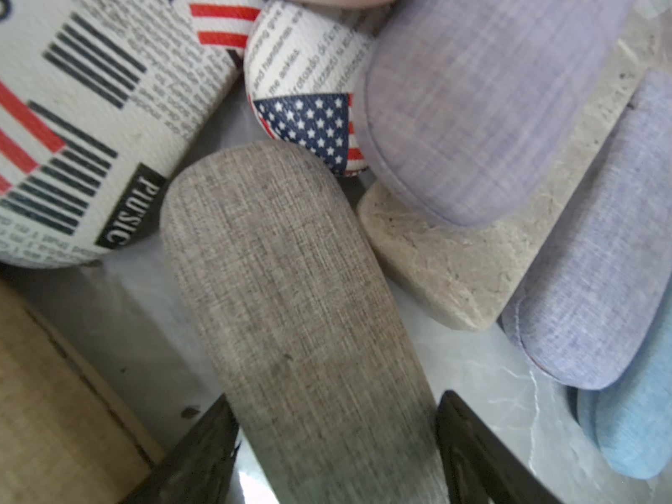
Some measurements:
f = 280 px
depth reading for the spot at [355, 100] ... 7.3 centimeters.
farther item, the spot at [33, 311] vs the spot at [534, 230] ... The spot at [534, 230].
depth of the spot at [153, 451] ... 8.8 centimeters.
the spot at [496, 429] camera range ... 14.1 centimeters.
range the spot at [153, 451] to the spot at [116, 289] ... 5.2 centimeters.
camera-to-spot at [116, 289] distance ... 10.1 centimeters.
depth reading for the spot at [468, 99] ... 6.9 centimeters.
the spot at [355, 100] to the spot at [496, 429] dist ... 15.7 centimeters.
